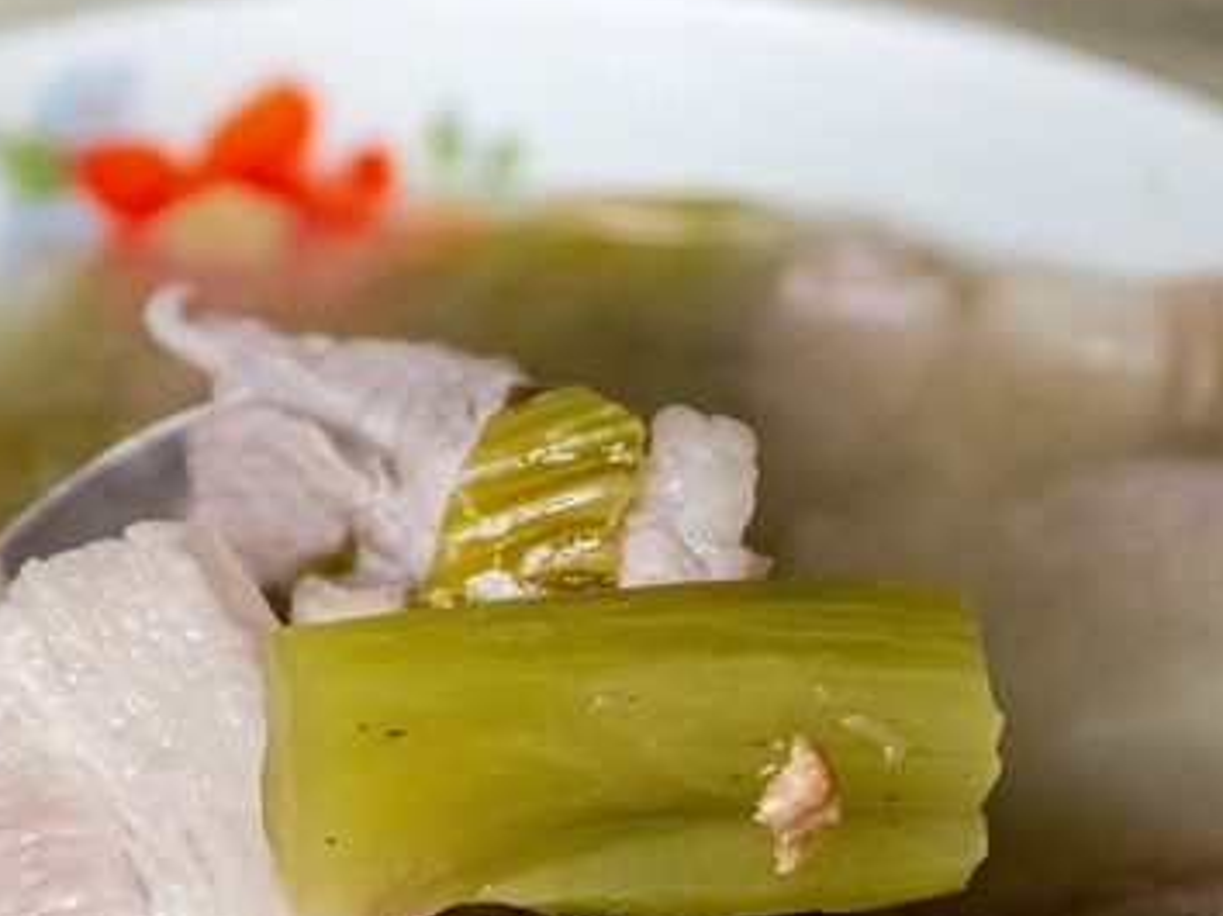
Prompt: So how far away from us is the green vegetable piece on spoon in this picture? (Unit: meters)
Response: 0.258m

